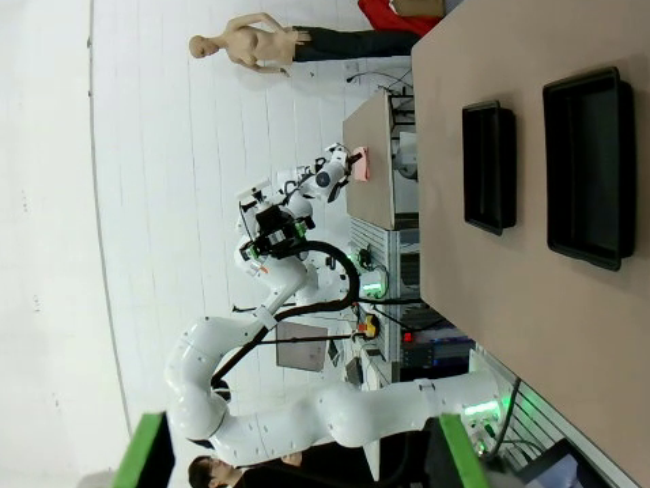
Q: How far from the camera would you say point (x=405, y=19) is in m? Just the number.
A: 3.04
Q: Order point (x=181, y=389) and point (x=80, y=303) by distance to the camera: which is closest?
A: point (x=181, y=389)
Q: How much is the distance from point (x=565, y=291) to point (x=405, y=19) in m? Just the number.
A: 2.97
